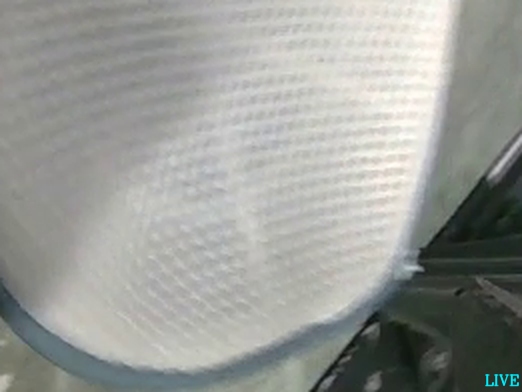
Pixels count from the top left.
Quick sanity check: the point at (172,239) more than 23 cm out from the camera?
No.

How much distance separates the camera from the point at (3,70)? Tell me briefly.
It's 13.4 cm away.

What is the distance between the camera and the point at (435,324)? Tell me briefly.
The point at (435,324) sits about 25.4 cm away.

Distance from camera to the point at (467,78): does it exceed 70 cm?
No.

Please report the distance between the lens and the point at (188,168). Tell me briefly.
Estimated at 18.0 cm.

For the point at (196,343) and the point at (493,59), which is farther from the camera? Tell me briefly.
It would be the point at (493,59).

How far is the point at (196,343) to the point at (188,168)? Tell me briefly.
Close to 3.8 cm.

